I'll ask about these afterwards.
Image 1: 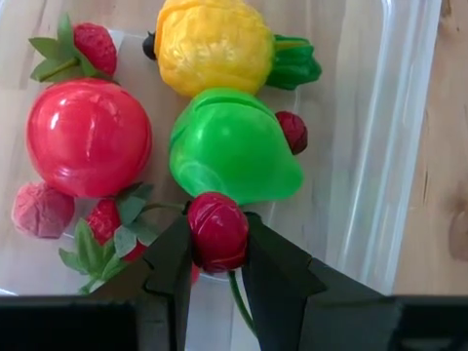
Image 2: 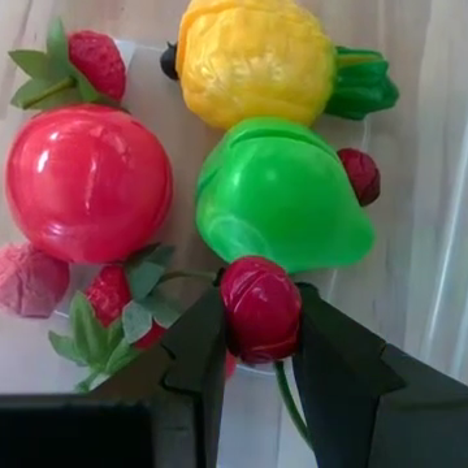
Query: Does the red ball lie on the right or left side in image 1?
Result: left
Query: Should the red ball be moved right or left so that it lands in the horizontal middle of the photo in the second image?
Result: right
